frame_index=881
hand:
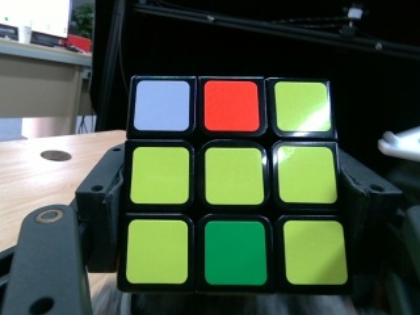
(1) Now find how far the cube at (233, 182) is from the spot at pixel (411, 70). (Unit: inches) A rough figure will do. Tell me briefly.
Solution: Approximately 47 inches.
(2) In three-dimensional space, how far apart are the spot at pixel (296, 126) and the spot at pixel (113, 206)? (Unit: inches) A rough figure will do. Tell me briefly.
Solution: About 2 inches.
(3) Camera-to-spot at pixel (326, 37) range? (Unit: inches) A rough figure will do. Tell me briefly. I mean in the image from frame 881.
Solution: Roughly 42 inches.
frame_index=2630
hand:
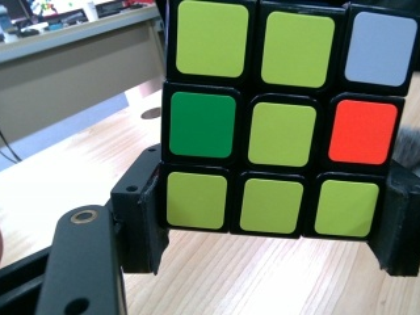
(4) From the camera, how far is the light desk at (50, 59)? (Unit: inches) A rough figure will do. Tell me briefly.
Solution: The depth is 56 inches.
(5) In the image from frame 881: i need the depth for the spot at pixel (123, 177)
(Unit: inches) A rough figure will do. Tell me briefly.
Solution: 3 inches.
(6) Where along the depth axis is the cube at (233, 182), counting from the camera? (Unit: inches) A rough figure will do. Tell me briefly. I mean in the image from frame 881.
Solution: It's about 3 inches away.
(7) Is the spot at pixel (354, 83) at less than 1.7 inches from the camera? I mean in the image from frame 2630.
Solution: no
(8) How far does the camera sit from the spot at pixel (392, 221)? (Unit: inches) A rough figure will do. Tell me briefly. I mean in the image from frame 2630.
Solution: 3 inches, roughly.
